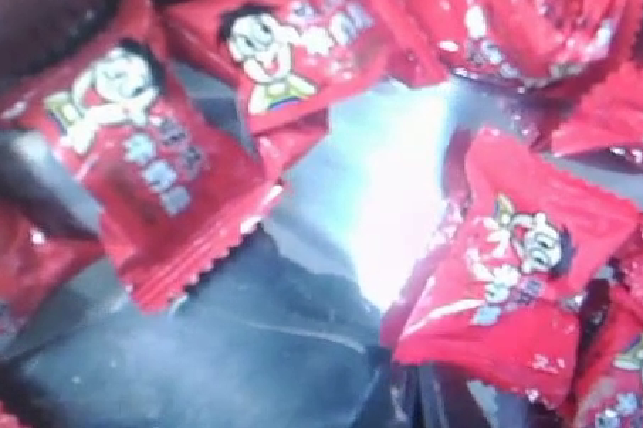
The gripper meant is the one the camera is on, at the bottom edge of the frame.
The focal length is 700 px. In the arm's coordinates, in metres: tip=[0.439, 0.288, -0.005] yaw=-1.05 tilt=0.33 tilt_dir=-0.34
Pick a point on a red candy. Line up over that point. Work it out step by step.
Red candy: at (180, 193)
Going straight down, the gripper lands at: (419, 416)
Error right in the picture ~ -0.038 m
Error up in the picture ~ 0.039 m
Picture right, in the arm's axes = (cos(yaw), sin(yaw)) = (cos(-1.05), sin(-1.05)) = (0.498, -0.867)
Picture up, in the arm's axes = (-sin(yaw), cos(yaw)) = (0.867, 0.498)
Move = error right * picture right + error up * picture up = -0.038 * (0.498, -0.867) + 0.039 * (0.867, 0.498) = (0.015, 0.052) m
Target = tip + move = (0.439, 0.288) + (0.015, 0.052) = (0.454, 0.340) m
Distance to move = sqrt(0.015**2 + 0.052**2) = 0.054 m
Already lined up (within 0.02 m)? 0.054 >= 0.02, so no
